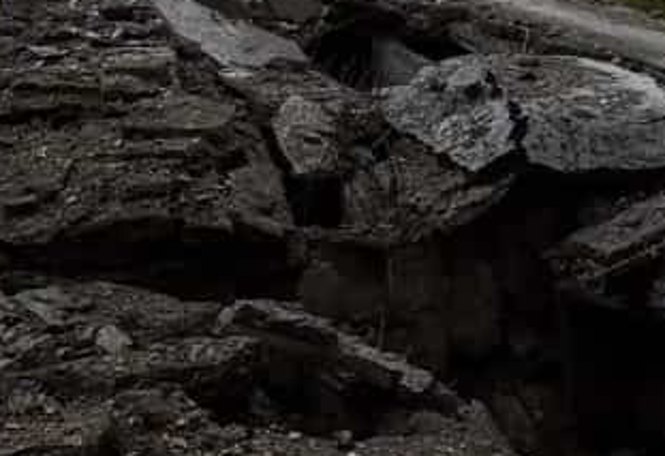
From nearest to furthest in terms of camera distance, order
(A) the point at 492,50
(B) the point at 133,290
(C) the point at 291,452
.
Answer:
(C) the point at 291,452 < (B) the point at 133,290 < (A) the point at 492,50

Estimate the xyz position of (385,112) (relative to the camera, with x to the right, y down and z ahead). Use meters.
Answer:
(0.36, -0.75, 7.77)

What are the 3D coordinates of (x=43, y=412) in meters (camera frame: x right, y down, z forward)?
(-0.93, 0.60, 3.93)

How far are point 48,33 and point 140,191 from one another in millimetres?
4349

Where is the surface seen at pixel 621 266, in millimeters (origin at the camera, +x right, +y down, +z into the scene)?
(1428, 188, 5694)

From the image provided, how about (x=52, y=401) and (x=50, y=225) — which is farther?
(x=50, y=225)

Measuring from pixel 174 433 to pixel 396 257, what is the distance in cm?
286

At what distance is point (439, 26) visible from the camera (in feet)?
35.0

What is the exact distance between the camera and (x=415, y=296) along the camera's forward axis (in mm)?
6609

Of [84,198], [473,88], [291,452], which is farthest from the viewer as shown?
[473,88]

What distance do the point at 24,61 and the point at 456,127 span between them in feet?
12.3

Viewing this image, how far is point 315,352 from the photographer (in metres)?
4.63

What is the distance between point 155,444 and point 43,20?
7747mm

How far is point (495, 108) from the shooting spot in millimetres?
6976

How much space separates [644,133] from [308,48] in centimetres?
506

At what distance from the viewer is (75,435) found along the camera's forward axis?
3.61m

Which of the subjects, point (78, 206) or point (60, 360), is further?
point (78, 206)

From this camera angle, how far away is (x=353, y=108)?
7.99 metres

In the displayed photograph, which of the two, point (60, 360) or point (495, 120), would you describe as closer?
point (60, 360)

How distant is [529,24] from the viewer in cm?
1038

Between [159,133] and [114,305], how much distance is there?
91.3 inches

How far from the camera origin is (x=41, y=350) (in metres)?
4.45

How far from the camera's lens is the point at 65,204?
20.5 feet
